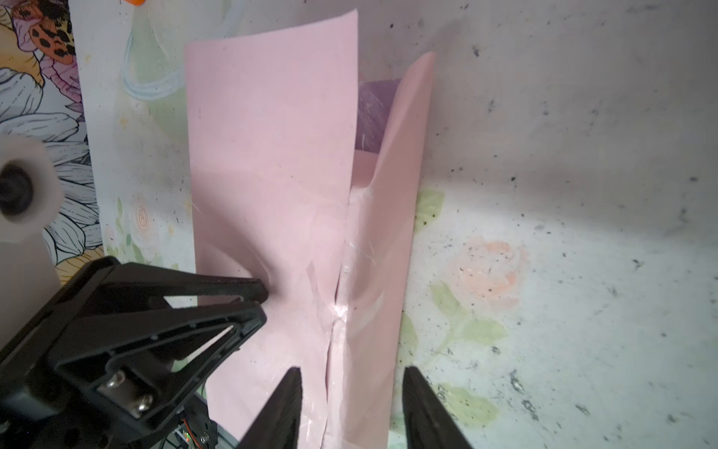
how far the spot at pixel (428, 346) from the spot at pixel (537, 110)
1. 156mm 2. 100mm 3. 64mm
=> 1
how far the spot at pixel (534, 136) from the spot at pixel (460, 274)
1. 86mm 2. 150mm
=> 1
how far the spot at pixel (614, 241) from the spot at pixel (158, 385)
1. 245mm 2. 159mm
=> 1
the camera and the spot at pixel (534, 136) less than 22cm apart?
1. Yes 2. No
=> 1
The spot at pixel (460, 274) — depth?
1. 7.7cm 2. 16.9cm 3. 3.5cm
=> 2
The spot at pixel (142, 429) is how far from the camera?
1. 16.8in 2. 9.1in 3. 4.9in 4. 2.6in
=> 3
